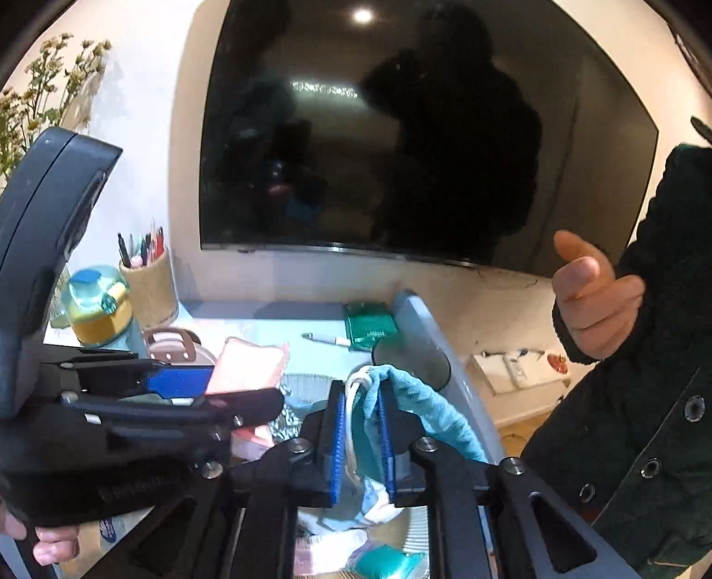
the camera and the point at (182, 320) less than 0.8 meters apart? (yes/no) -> Yes
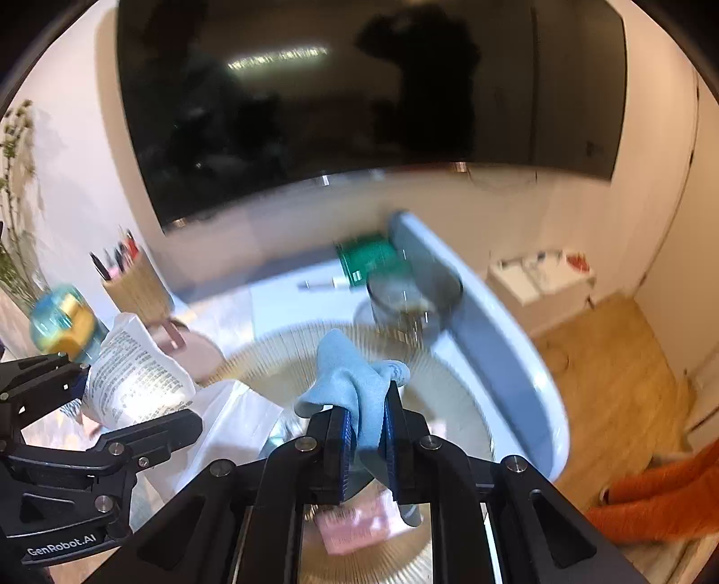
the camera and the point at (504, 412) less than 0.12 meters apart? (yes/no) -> No
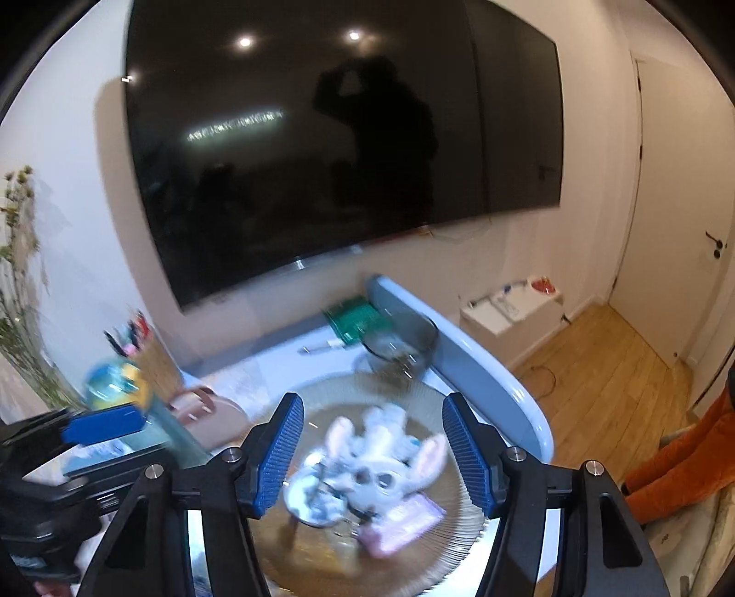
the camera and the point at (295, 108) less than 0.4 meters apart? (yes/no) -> Yes
